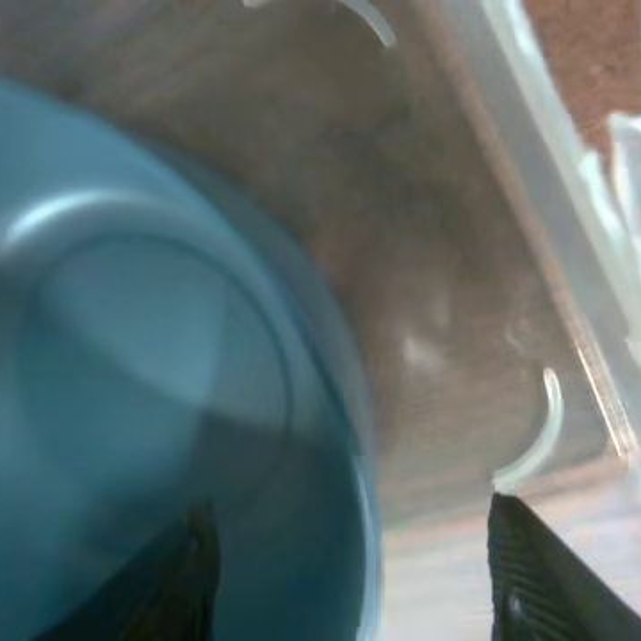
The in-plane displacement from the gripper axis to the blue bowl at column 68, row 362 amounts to 9 cm to the left and 2 cm down.
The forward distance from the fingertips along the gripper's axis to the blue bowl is 9 cm.
